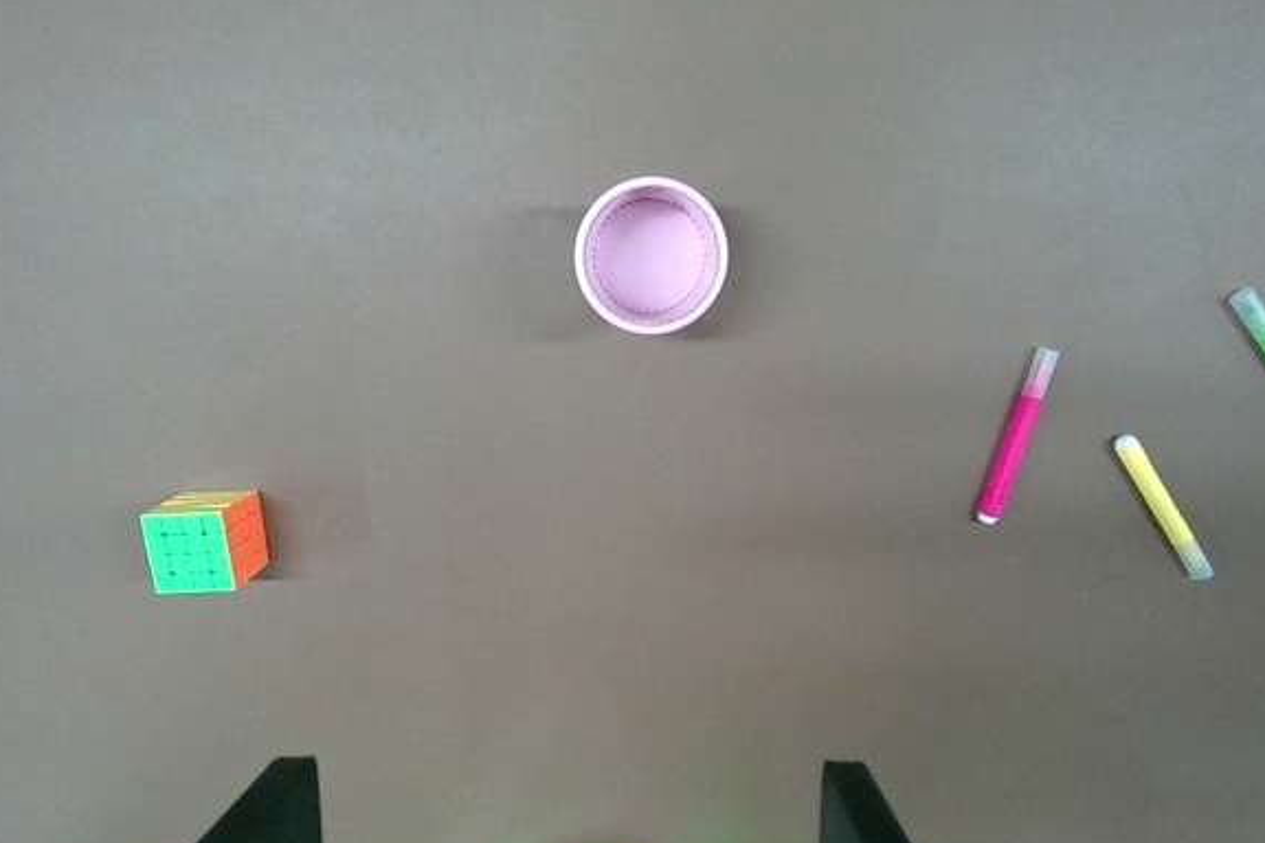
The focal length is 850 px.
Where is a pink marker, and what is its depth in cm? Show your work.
Position in the image: (1013, 433)
Endpoints: (985, 523), (1049, 348)
Size in the image = sqrt((1049 - 985)^2 + (523 - 348)^2) = 186 px
Real size: about 13.4 cm
Distance = focal length * real size / size in the image = 850 * 13.4 / 186 = 61.2 cm
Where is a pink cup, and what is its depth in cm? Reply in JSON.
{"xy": [653, 253], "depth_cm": 58.6}
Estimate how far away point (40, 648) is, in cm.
68.4
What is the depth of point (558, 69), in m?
0.564
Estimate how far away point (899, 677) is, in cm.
67.7
